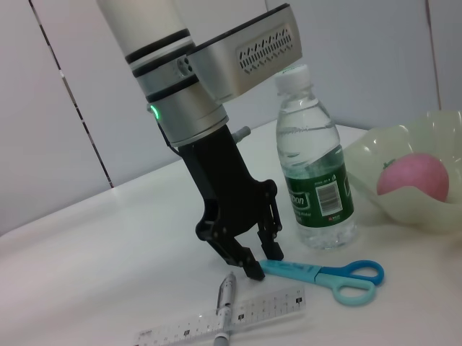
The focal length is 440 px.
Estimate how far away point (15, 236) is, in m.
0.736
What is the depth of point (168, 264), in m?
0.500
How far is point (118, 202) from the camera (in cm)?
74.3
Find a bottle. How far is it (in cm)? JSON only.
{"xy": [310, 151], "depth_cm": 38.7}
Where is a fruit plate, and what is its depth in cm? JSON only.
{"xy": [434, 135], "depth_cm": 52.3}
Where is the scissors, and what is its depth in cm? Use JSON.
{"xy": [328, 277], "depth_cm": 39.1}
